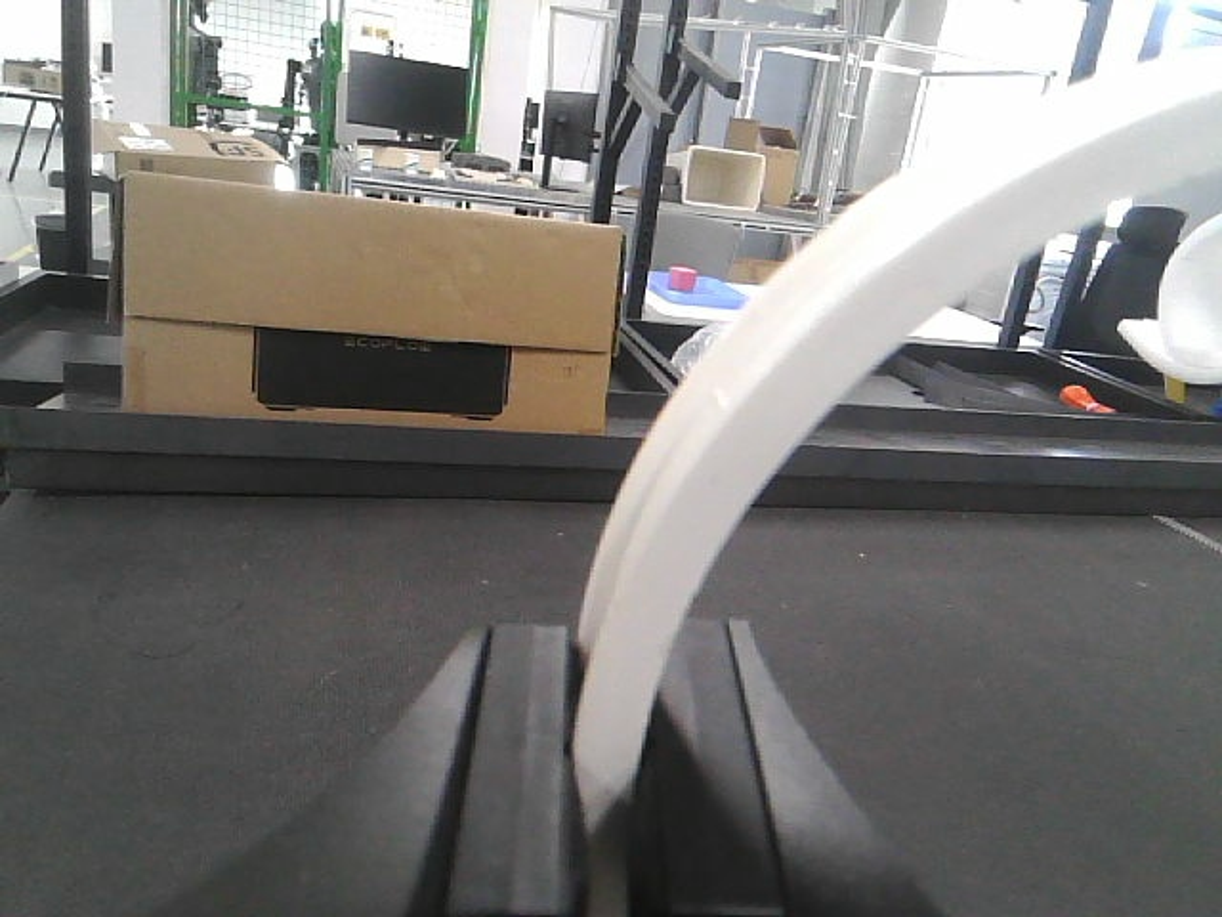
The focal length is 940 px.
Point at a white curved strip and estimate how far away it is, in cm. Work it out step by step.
Location: (1135, 132)
Edges: (589, 660), (1142, 66)
Apparent span = √((1142 - 589)² + (660 - 66)²) = 812 px
Real span ≈ 7.3 cm
Depth = focal length · real span / apparent span = 940 · 7.3 / 812 = 8.5 cm
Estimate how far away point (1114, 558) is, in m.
1.03
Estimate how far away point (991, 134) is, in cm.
8.4
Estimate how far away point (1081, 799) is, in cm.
64.0
